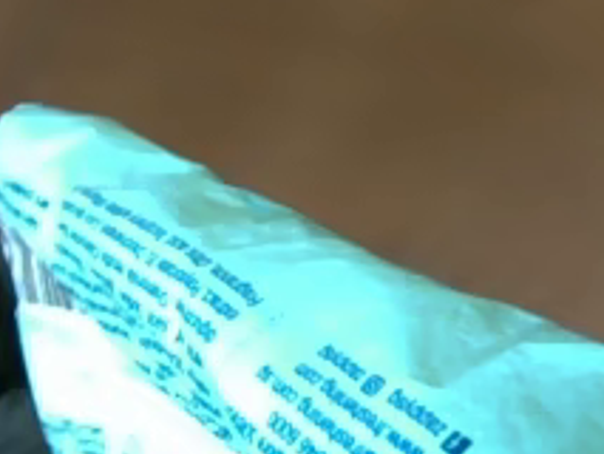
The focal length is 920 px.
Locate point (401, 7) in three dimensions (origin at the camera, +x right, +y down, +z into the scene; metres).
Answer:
(0.072, -0.156, 0.650)

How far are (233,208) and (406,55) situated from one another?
1.757ft

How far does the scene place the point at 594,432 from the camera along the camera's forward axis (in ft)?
0.244

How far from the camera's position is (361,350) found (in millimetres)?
83

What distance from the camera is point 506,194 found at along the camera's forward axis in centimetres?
54.0

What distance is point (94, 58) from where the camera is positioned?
2.823 ft

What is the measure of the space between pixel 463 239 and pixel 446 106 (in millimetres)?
97

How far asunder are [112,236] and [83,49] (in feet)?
2.624

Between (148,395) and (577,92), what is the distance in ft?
1.555

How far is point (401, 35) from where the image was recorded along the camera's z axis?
640mm

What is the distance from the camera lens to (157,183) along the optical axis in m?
0.119

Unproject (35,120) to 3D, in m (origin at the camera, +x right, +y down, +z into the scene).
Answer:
(-0.036, -0.015, 0.136)

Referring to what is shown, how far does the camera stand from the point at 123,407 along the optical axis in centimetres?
11.4

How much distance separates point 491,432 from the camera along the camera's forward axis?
0.073 metres

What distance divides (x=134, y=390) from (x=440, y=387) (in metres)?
0.046

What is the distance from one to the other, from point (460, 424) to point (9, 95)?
911 millimetres

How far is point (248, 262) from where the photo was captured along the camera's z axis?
0.332 feet

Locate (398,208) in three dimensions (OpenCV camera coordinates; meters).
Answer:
(0.063, -0.012, 0.587)
